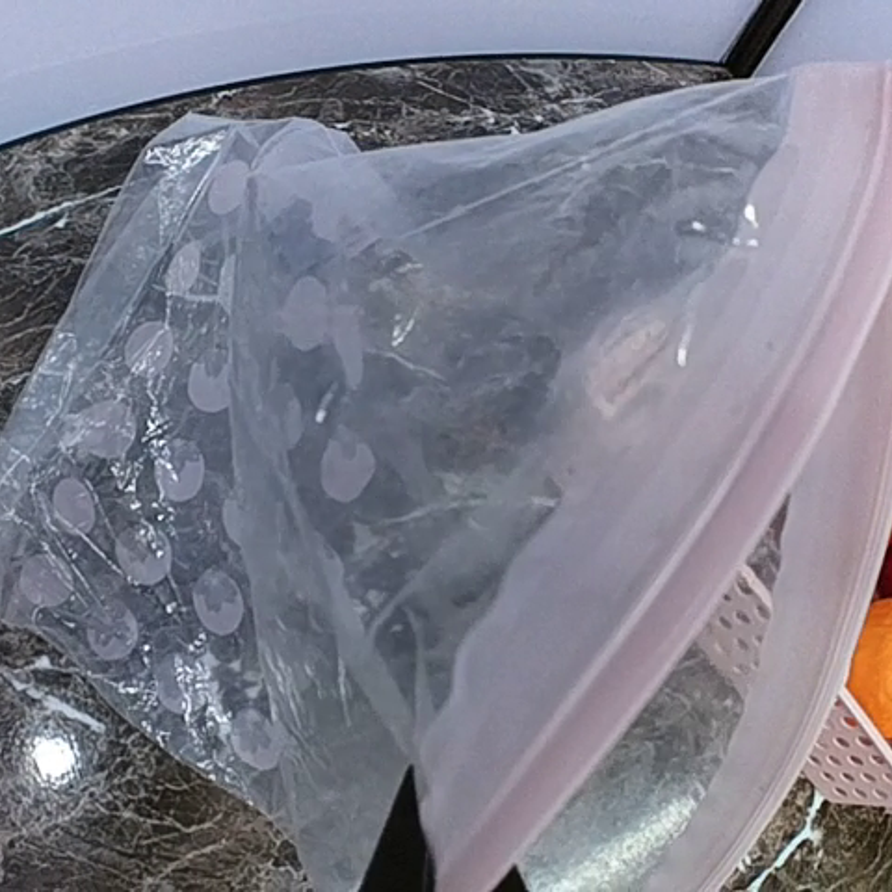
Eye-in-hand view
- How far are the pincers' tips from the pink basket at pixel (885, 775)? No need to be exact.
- 0.27 m
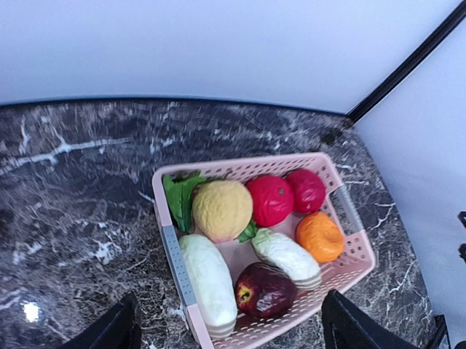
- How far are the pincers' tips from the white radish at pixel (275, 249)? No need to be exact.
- 0.24 m
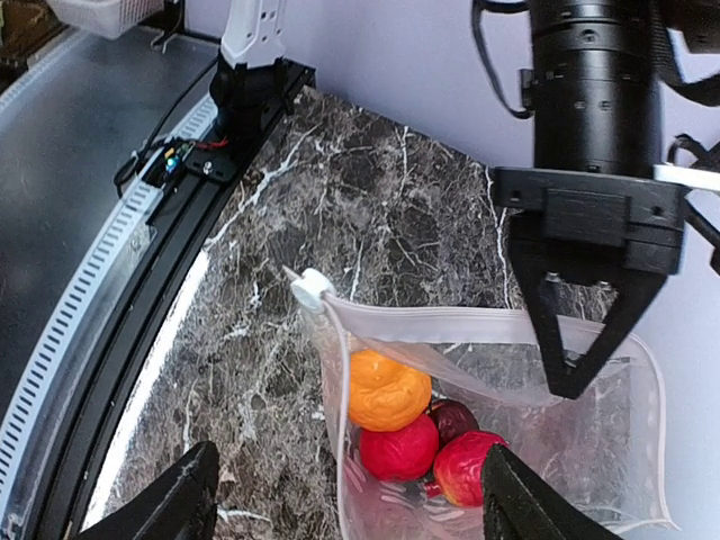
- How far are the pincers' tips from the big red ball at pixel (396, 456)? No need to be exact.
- 0.23 m
